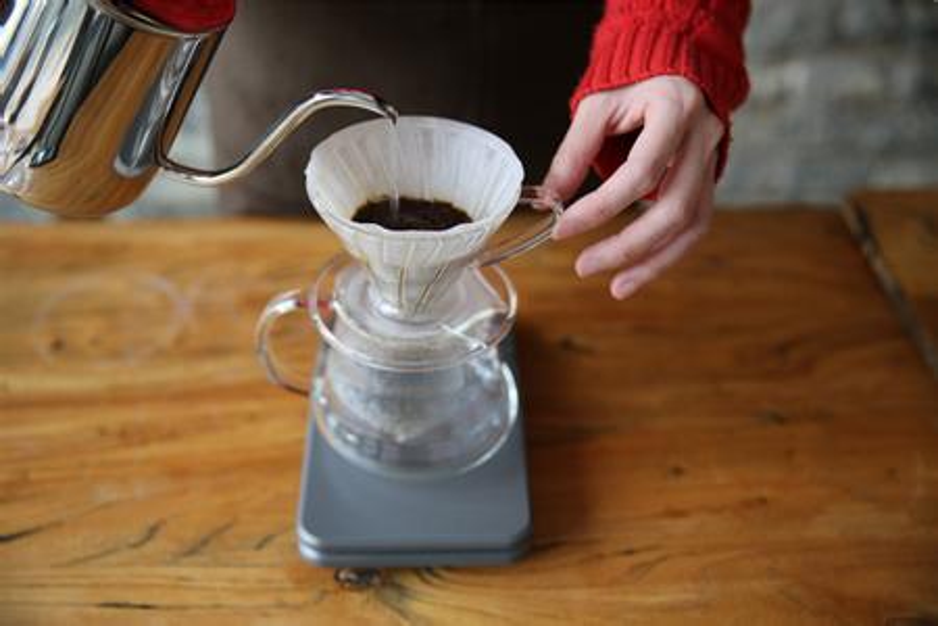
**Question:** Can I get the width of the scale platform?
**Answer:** around 12.1 cm

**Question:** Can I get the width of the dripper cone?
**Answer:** around 10.3 cm

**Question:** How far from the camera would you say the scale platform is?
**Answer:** around 81.1 cm

